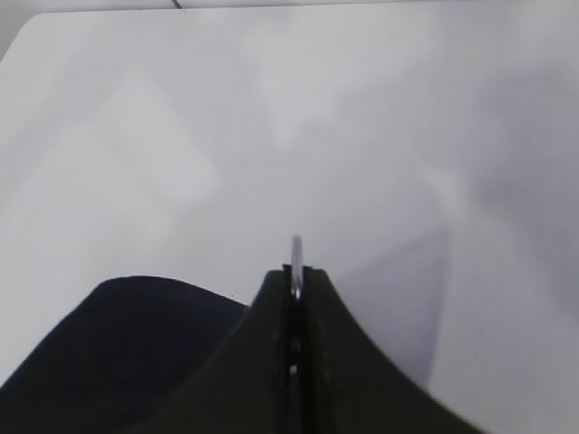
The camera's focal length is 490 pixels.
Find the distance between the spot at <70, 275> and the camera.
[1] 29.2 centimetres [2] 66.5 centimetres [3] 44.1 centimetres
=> 3
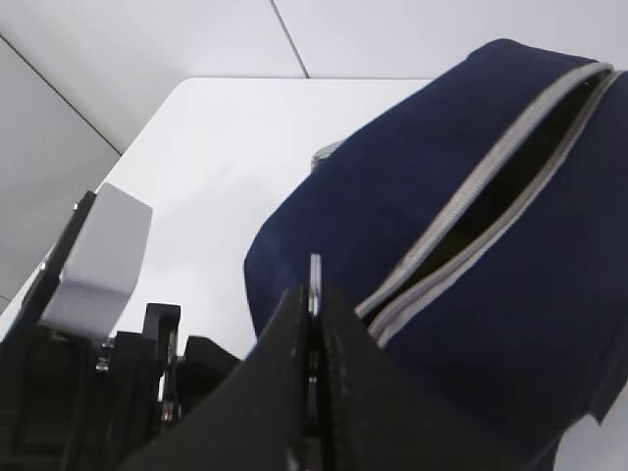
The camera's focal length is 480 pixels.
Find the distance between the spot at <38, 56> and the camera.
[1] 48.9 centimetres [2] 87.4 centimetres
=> 2
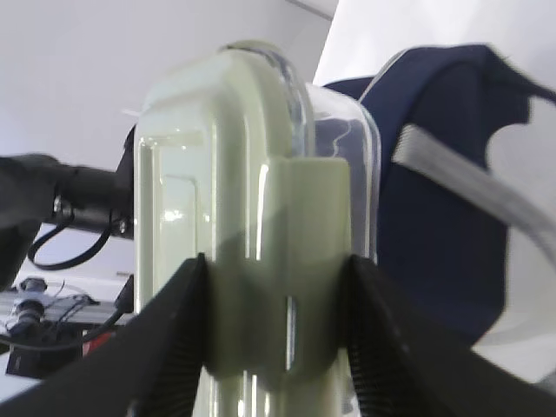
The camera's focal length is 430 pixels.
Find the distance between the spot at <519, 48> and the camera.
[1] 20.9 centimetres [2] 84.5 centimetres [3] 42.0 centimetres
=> 3
